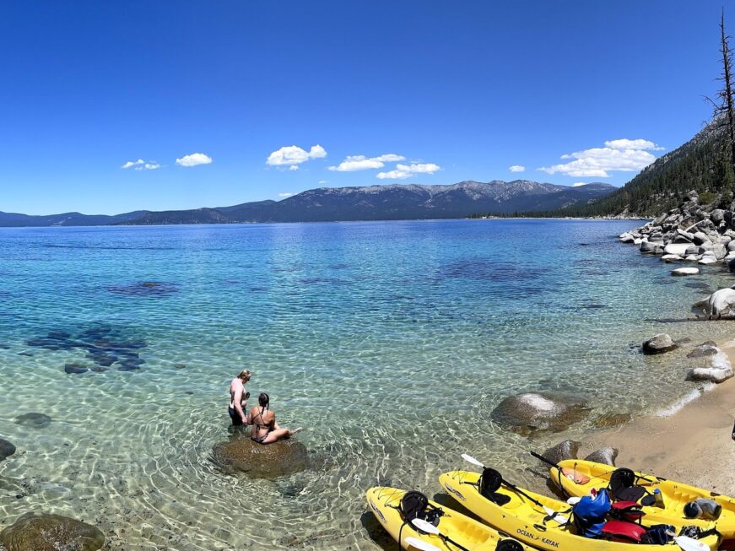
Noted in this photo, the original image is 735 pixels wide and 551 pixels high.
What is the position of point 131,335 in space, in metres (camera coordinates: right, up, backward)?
(-11.43, -2.90, -24.83)

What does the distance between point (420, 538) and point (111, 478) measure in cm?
745

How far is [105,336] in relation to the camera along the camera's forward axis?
24.7 metres

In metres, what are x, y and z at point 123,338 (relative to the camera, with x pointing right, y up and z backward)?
(-11.47, -2.98, -24.15)

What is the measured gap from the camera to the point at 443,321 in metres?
26.7

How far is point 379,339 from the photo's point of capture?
23073 millimetres

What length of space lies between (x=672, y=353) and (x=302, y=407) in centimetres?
1427

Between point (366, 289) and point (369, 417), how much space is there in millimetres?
24173

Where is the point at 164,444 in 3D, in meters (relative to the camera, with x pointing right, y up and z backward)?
(-5.26, -4.40, -13.35)

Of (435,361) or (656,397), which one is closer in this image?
(656,397)

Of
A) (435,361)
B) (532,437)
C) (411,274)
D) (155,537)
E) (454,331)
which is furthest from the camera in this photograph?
(411,274)

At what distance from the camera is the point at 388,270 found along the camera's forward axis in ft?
173

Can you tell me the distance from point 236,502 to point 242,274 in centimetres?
4291

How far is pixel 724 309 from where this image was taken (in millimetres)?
24468

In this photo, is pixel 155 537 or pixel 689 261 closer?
pixel 155 537

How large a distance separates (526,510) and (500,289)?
95.8ft

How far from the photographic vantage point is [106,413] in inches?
603

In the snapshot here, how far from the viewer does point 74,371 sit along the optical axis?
1908 cm

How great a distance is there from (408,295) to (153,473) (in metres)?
24.8

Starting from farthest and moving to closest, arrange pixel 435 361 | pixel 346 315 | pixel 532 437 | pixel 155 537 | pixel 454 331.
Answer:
pixel 346 315 > pixel 454 331 > pixel 435 361 > pixel 532 437 > pixel 155 537

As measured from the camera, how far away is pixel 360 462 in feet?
39.8

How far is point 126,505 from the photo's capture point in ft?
35.1

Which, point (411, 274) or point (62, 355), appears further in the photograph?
point (411, 274)
